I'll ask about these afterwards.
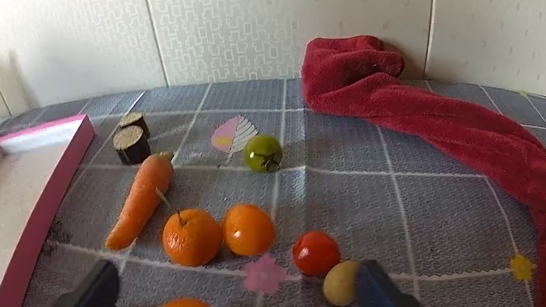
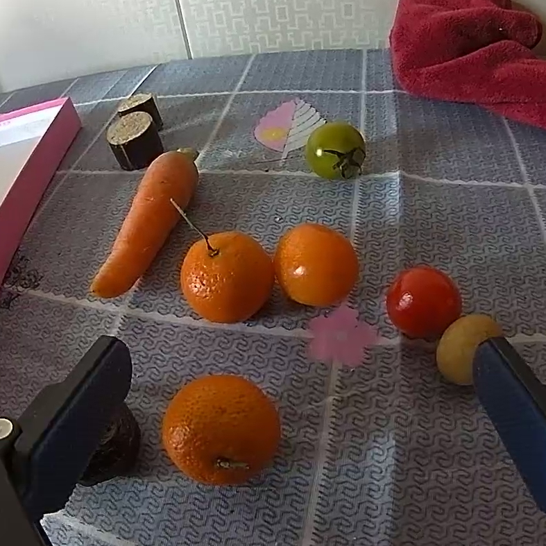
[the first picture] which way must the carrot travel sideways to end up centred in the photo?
right

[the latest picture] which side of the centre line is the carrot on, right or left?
left

